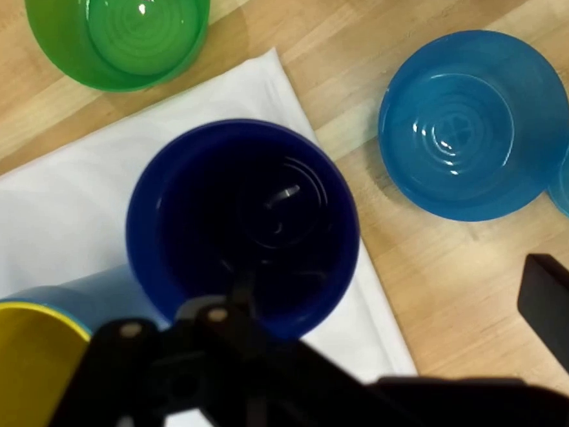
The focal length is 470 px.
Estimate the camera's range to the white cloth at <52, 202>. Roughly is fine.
37 cm

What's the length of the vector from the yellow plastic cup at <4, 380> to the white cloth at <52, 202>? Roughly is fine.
15 cm

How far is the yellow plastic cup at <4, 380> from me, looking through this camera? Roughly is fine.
25 cm

